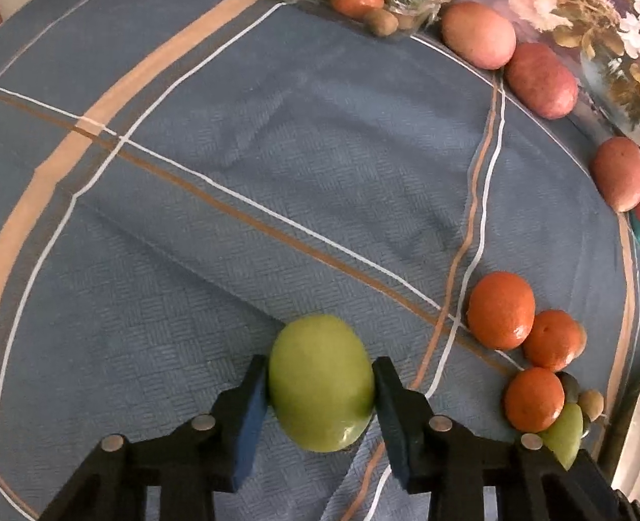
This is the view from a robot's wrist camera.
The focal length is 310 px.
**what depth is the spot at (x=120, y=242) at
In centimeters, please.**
11.8cm

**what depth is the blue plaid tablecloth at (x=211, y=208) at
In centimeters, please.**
13.1cm

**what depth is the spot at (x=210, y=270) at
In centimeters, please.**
12.3cm

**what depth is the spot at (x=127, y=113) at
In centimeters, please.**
13.6cm

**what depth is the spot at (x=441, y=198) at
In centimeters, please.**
15.8cm

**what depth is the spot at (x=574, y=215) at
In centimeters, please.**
18.8cm

